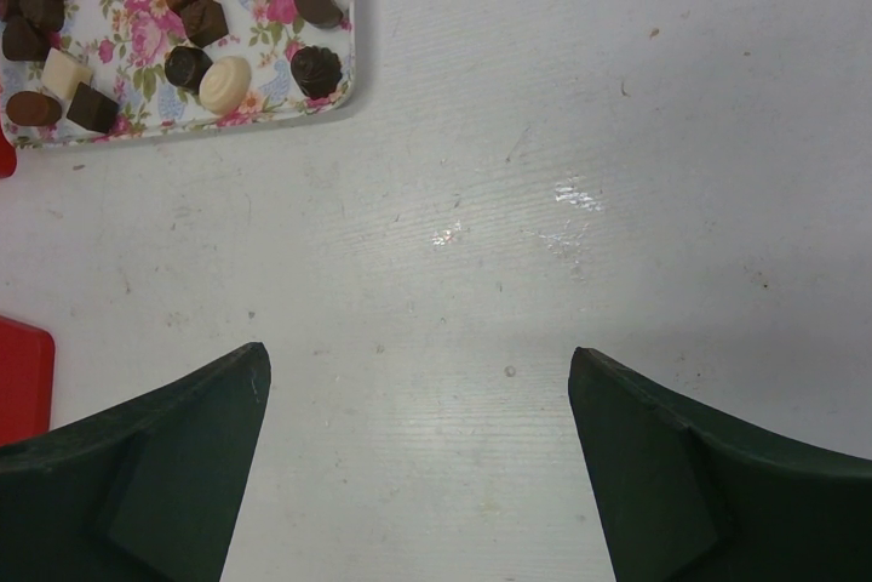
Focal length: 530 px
Input: Say whether the chocolate @ column 316, row 67 is left of the gripper.
1: Yes 2: No
Output: 1: Yes
Input: How much do the fingers need to go left or right to get in line with the cream square?
1: left: 10 inches 2: right: 10 inches
Output: 1: left: 10 inches
Input: How far do I shift left or right to line up with the tray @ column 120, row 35?
1: right: 8 inches 2: left: 8 inches
Output: 2: left: 8 inches
Input: What is the depth gap between the gripper fingertips and the chocolate @ column 316, row 67, along the approach direction only?
1: 8 inches 2: 14 inches
Output: 1: 8 inches
Input: Tell me whether the jaws would still fall short of the tray once pushed 28 inches along their axis.
1: Yes 2: No
Output: 2: No
Input: Please estimate how far the cream square lies ahead of the gripper tips along its pointing axis.
1: 29 inches 2: 17 inches 3: 10 inches
Output: 3: 10 inches
